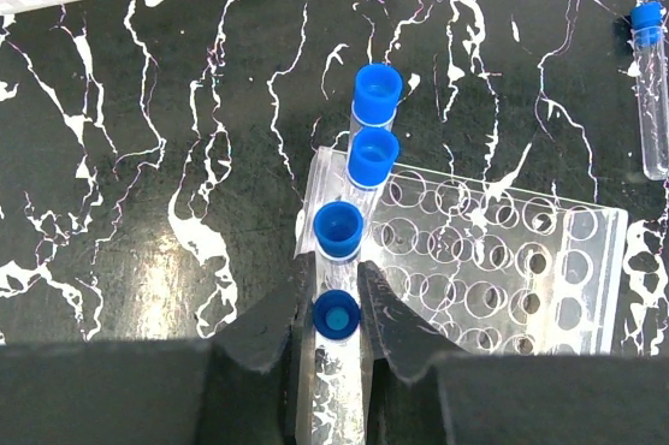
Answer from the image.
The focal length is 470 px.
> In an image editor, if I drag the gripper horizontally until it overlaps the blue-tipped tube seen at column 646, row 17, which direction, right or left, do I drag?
right
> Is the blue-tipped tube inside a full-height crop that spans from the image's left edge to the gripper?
no
